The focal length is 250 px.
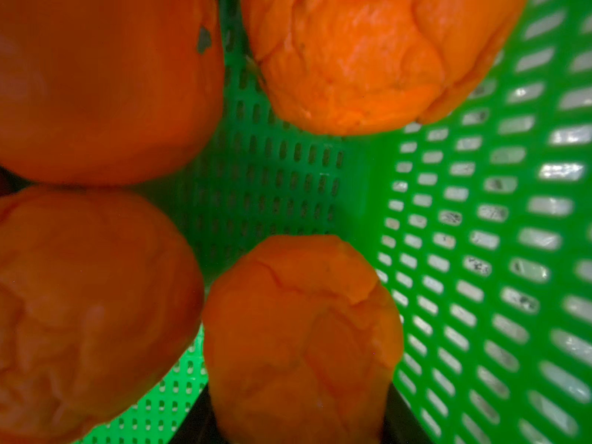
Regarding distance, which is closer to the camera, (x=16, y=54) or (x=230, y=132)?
(x=16, y=54)

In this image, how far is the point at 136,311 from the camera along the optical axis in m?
0.057

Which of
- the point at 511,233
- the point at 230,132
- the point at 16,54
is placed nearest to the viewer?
the point at 16,54

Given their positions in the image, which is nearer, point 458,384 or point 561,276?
point 561,276

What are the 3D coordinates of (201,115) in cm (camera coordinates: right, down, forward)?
(-2.3, -2.5, 6.2)

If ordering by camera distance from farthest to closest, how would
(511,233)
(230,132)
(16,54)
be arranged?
(230,132) → (511,233) → (16,54)

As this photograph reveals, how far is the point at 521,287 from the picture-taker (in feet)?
0.210

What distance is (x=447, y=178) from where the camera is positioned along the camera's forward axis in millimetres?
83

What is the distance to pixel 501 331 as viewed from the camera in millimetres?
68

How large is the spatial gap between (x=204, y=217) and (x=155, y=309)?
5.9cm

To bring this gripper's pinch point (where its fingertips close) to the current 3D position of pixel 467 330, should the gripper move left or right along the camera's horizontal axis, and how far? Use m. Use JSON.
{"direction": "right", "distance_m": 0.053}

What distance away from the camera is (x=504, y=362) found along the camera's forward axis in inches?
2.66

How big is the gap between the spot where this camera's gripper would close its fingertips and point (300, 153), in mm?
82

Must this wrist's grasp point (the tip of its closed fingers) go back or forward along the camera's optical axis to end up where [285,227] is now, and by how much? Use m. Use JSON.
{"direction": "forward", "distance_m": 0.024}

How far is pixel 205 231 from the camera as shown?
0.116 meters

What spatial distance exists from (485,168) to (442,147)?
0.67 inches

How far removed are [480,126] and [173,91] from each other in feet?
0.270

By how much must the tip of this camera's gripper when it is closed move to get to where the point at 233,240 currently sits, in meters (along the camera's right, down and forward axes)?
(-0.030, -0.043, 0.023)

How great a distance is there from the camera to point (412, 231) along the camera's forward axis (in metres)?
0.099

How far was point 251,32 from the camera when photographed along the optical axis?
0.193 feet

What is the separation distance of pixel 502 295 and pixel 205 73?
9.4 cm

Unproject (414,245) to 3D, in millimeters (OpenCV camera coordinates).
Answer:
(46, 9, 97)

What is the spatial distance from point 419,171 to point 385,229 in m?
0.029

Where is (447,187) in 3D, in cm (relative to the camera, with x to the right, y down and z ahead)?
(5.1, -1.1, 8.3)

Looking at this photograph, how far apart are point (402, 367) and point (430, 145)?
83 mm

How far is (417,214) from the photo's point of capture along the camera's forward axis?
0.316 ft

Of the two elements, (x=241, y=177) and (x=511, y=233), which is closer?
(x=511, y=233)
